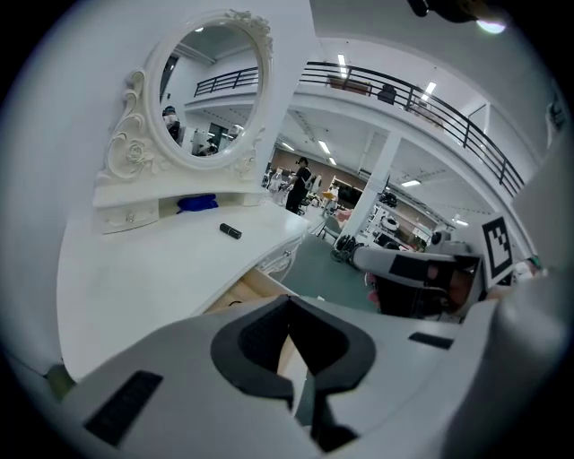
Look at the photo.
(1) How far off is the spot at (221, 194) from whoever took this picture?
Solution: 59.4 centimetres
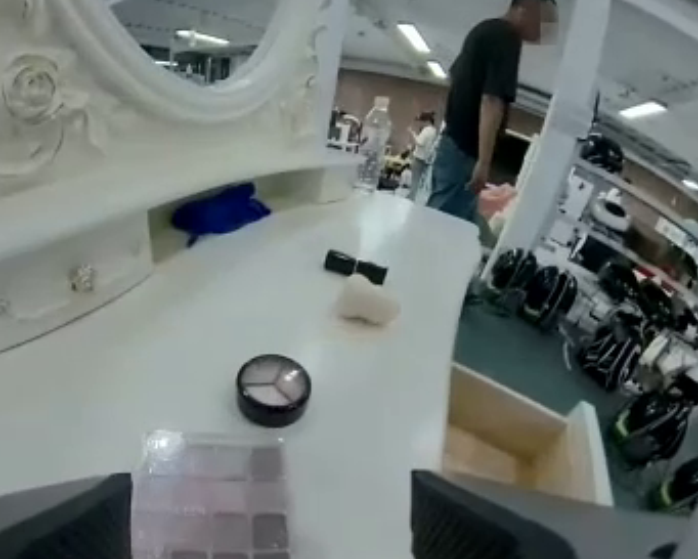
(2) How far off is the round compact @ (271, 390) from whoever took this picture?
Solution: 17.8 centimetres
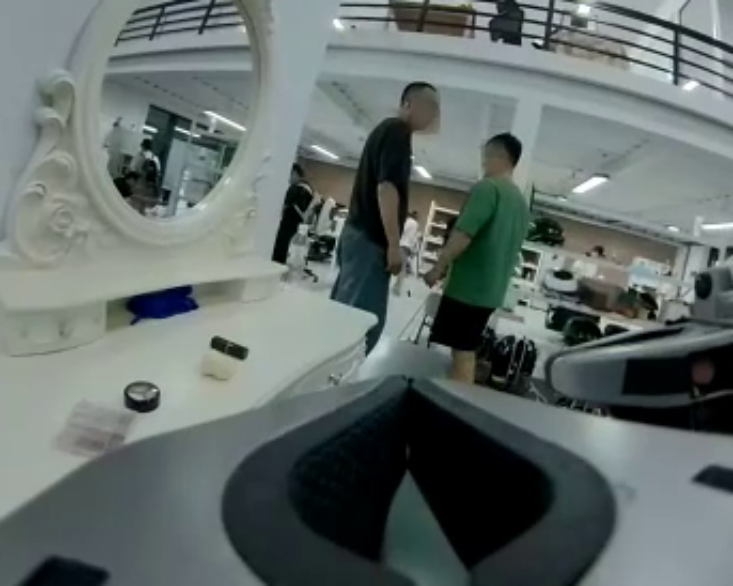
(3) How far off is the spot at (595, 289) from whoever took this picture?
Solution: 247.4 centimetres
